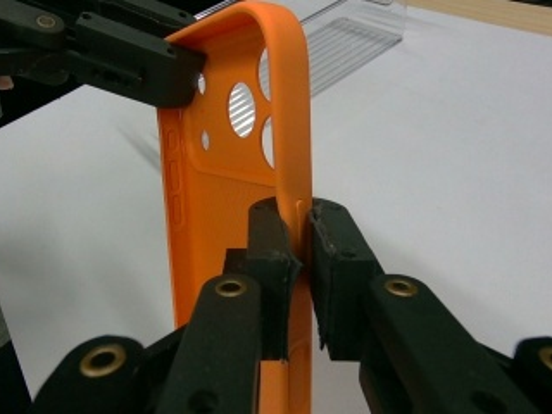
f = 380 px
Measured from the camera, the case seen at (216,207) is twelve centimetres away.
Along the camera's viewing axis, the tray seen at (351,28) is forty-two centimetres out.
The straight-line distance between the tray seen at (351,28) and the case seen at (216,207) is thirty-seven centimetres.
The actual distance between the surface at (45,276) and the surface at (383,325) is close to twenty-seven centimetres.
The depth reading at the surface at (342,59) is thirty-eight centimetres.
